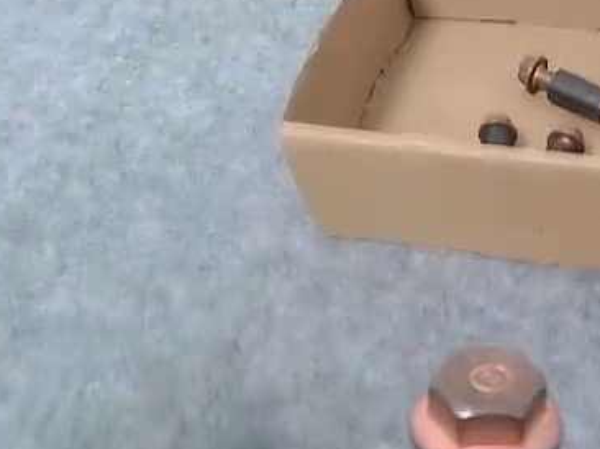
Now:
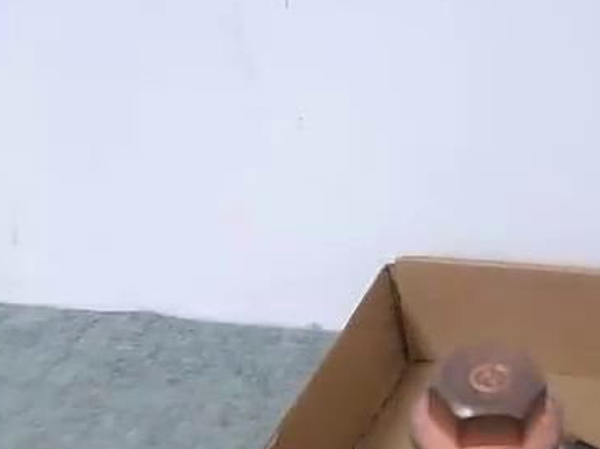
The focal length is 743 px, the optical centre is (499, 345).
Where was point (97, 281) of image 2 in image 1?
out of view
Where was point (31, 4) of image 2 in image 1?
out of view
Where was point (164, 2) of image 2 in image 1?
out of view
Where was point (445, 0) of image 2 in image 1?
out of view
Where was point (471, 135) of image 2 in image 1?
out of view
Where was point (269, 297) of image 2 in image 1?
out of view
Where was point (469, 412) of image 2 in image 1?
moved
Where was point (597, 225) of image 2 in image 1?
out of view
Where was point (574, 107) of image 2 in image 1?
out of view
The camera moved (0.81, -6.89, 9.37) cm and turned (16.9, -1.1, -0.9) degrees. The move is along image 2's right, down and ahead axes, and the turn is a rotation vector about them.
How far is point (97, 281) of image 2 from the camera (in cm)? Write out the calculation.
Match in image 1: out of view, so can't triangulate
Estimated depth ~ 45.8 cm
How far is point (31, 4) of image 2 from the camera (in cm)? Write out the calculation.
Match in image 1: out of view, so can't triangulate
Estimated depth ~ 35.3 cm
